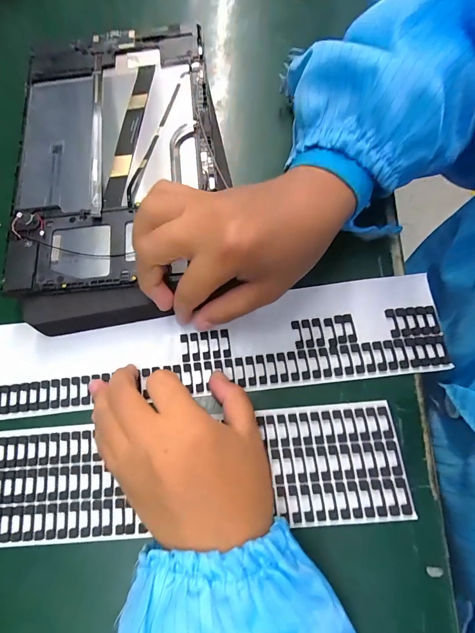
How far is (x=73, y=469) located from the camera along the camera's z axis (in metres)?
0.191

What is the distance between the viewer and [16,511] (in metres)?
0.180

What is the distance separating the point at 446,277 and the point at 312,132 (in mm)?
146

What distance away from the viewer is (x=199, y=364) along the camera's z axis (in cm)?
22.0

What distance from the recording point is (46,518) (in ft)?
0.588

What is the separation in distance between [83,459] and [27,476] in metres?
0.037

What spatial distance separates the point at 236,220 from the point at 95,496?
0.590ft

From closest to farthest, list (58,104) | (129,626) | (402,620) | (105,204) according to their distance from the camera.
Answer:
(129,626)
(402,620)
(105,204)
(58,104)

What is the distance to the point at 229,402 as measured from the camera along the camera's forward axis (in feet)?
0.625

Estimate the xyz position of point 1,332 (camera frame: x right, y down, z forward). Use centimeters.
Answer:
(-17.0, 1.2, 22.2)

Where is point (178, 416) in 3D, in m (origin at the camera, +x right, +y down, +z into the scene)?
(-0.030, 0.050, 0.157)

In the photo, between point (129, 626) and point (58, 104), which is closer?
point (129, 626)

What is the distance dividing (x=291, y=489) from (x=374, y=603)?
0.241 feet

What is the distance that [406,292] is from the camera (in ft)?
0.797

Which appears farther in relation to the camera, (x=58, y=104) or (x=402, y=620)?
(x=58, y=104)

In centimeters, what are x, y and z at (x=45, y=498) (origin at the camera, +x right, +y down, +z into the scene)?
(-11.9, 11.3, 18.4)

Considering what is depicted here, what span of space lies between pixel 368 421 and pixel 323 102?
0.189 m

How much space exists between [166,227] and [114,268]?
59 mm

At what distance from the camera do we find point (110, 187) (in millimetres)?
245

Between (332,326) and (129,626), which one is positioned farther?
(332,326)

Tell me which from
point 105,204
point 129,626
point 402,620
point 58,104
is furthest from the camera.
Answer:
point 58,104

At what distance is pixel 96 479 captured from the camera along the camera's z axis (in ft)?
0.623

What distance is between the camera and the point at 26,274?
21.3 centimetres
